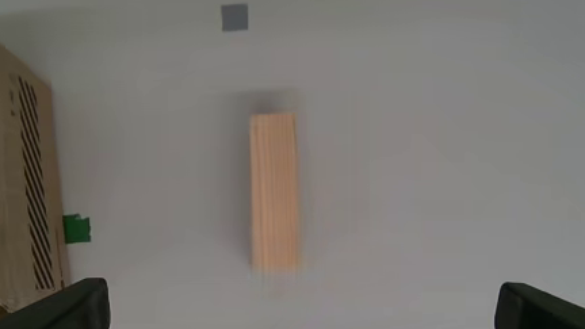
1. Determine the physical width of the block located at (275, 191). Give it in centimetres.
About 3.8 centimetres.
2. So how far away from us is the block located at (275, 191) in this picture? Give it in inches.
15.9 inches.
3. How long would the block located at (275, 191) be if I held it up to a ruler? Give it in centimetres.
Estimated 12.5 centimetres.
